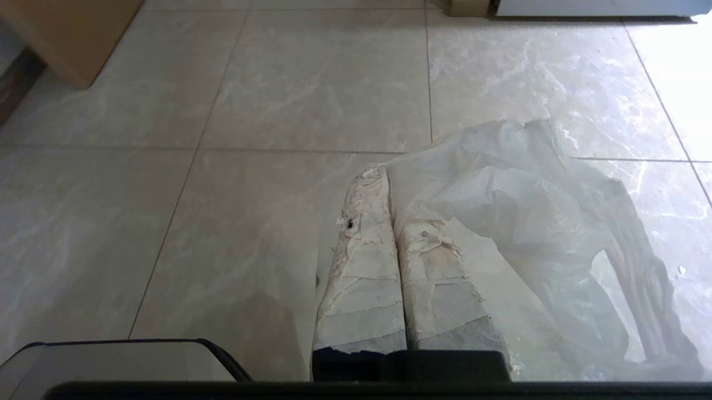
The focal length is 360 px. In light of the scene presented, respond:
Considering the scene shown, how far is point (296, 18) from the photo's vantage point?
120.6cm

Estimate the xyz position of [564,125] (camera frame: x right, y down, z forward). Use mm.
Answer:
(536, -197, 916)

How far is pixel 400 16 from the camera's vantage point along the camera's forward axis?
3.872 ft

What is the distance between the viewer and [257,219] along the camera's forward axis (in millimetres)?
826

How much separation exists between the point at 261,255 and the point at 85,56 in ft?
2.783

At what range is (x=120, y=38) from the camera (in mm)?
1188

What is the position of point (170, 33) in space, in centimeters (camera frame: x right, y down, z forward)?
(-62.6, -57.1, 120.1)

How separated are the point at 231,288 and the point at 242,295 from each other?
3.0cm

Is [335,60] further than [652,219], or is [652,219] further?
[335,60]

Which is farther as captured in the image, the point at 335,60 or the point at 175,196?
the point at 335,60

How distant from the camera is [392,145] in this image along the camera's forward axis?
2.995ft

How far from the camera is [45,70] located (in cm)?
113.0

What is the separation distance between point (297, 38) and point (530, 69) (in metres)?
0.716

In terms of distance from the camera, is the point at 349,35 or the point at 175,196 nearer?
the point at 175,196

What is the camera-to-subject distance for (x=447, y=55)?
3.516ft

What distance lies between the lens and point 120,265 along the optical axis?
0.784 meters

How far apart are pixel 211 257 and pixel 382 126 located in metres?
0.528

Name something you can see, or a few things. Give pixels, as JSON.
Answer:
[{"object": "trash bag", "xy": [529, 206]}]
